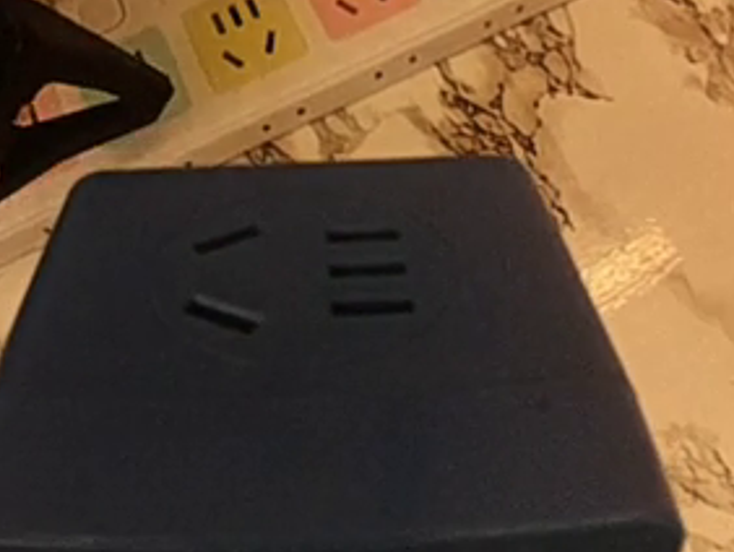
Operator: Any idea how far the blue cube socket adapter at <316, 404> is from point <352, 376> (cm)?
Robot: 0.5
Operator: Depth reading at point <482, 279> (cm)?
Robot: 8.7
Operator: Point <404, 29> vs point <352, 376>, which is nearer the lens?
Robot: point <352, 376>
